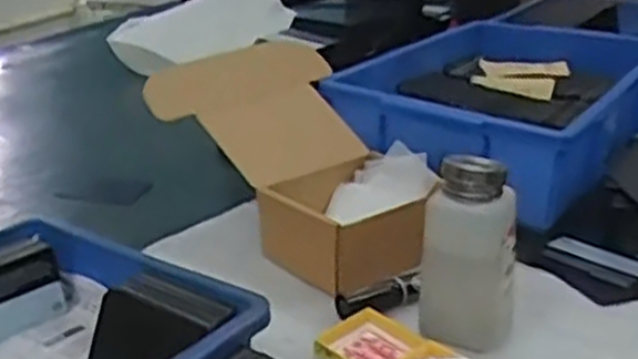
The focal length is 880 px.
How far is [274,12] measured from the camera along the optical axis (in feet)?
3.981

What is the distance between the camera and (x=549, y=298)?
64.5 cm

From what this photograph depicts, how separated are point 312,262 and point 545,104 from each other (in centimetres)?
37.6

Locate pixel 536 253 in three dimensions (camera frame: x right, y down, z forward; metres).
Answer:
(0.178, 0.060, 0.725)

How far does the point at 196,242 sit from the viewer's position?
731 mm

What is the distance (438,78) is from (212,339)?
1.937 feet

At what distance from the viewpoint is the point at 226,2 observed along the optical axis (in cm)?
122.8

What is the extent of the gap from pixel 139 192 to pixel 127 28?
1.263 ft

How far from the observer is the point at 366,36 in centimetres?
110.9

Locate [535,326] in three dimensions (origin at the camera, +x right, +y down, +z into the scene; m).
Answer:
(0.150, 0.102, 0.615)

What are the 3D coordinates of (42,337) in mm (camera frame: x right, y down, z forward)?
(-194, 111, 605)

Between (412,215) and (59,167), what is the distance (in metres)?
0.393

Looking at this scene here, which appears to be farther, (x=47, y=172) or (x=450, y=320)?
(x=47, y=172)

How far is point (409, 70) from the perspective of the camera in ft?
3.365

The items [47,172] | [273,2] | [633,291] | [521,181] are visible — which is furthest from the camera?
[273,2]

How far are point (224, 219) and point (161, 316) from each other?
225mm

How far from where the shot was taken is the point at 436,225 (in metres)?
0.562

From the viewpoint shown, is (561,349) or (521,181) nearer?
(561,349)

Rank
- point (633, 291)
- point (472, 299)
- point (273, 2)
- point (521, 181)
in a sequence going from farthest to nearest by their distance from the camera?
point (273, 2)
point (521, 181)
point (633, 291)
point (472, 299)

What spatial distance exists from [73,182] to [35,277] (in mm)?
287

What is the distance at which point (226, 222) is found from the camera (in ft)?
2.469

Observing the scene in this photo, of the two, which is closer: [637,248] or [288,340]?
[288,340]

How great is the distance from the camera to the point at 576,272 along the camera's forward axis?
0.687 meters
